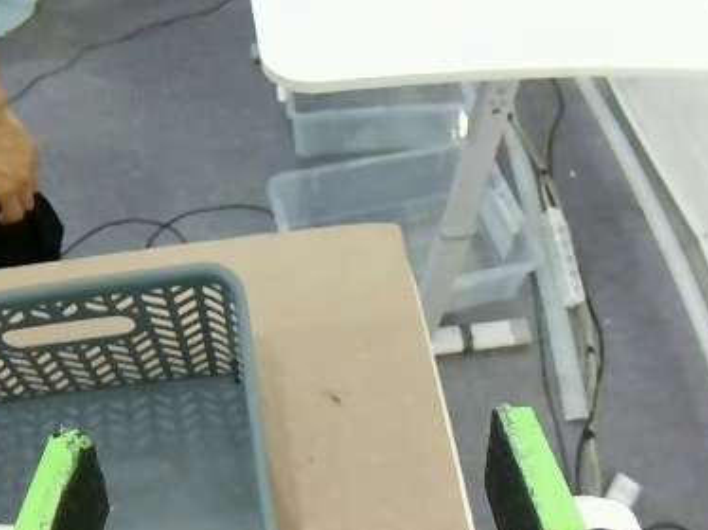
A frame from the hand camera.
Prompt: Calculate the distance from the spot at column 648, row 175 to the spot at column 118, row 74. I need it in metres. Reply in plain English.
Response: From the spot at column 648, row 175 to the spot at column 118, row 74 it is 1.54 m.

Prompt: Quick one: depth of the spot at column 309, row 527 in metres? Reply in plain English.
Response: In this image, the depth of the spot at column 309, row 527 is roughly 0.41 m.

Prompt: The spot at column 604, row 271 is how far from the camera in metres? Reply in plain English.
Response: Measured from the camera, the spot at column 604, row 271 is 1.64 m away.

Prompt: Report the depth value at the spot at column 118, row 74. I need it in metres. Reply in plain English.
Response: The camera sees the spot at column 118, row 74 at a depth of 1.91 m.

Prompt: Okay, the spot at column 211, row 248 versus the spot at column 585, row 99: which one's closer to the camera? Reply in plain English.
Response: Of the spot at column 211, row 248 and the spot at column 585, row 99, the shallower in depth is the spot at column 211, row 248.

